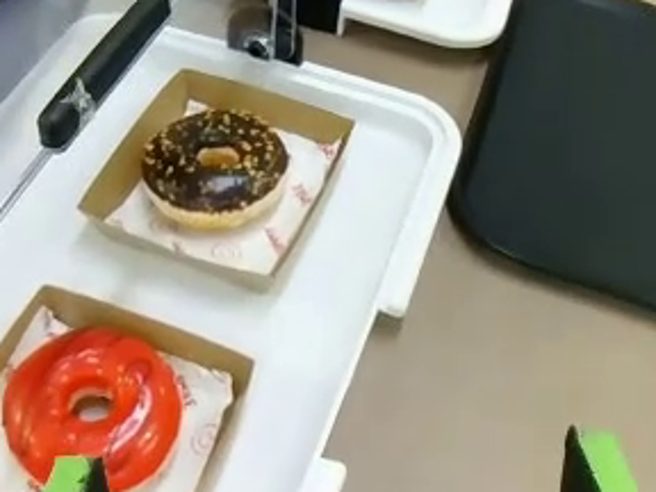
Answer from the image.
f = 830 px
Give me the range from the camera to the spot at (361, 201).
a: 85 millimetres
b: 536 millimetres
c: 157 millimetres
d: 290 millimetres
b: 536 millimetres
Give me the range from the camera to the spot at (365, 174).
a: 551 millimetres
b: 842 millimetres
a: 551 millimetres
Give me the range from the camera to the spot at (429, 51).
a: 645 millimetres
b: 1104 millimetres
a: 645 millimetres
